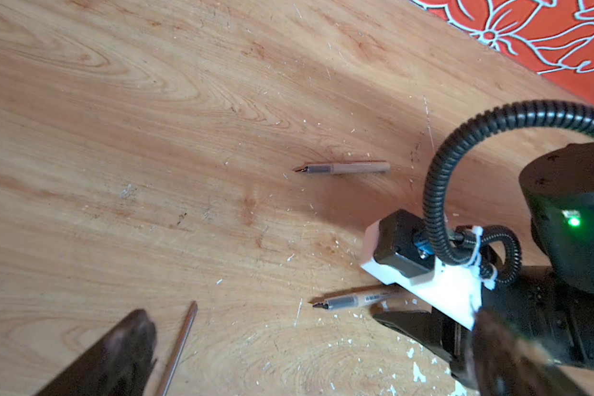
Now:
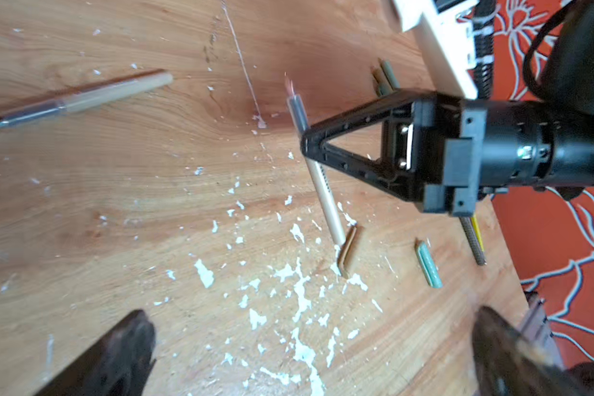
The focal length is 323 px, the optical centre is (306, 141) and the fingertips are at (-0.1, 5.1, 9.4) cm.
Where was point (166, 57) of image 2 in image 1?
[387, 153]
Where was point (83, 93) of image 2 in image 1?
[342, 164]
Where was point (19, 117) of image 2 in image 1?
[313, 169]
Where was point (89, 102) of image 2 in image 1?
[344, 169]
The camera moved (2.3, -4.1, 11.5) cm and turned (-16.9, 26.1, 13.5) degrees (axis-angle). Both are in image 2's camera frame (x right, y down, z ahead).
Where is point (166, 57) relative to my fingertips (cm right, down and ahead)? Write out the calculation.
Match in image 1: (387, 153)
Lens distortion: small
Corrected for the turn = (387, 153) rotated by (16.9, -26.1, -13.5) degrees = (226, 53)
Disparity in x = 226 − 166 = 60 px
Pixels from centre = 226 − 306 = -80 px
Depth = (focal length × move right − pixels from centre × move ahead) ÷ disparity = (323 × 2.3 − (-80) × 11.5) ÷ 60 = (742.9 − (-920)) ÷ 60 = 1662.9 ÷ 60 = 27.7 cm
Right of the camera ≈ -12.1 cm
Down from the camera ≈ -6.8 cm
Offset = (right, down, depth) − fingertips = (-12.1, -6.8, 27.7) − (-0.1, 5.1, 9.4) = (-12.0, -11.9, 18.3) cm
Between the fingers? no
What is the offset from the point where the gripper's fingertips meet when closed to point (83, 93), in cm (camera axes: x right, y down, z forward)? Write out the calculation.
Match in image 1: (342, 164)
Lens distortion: small
Corrected for the turn = (342, 164) rotated by (16.9, -26.1, -13.5) degrees = (182, 74)
Disparity in x = 182 − 83 = 99 px
Pixels from centre = 182 − 306 = -124 px
Depth = (focal length × move right − pixels from centre × move ahead) ÷ disparity = (323 × 2.3 − (-124) × 11.5) ÷ 99 = (742.9 − (-1426)) ÷ 99 = 2168.9 ÷ 99 = 21.9 cm
Right of the camera ≈ -15.2 cm
Down from the camera ≈ -3.0 cm
Offset = (right, down, depth) − fingertips = (-15.2, -3.0, 21.9) − (-0.1, 5.1, 9.4) = (-15.1, -8.1, 12.5) cm
Between the fingers? no
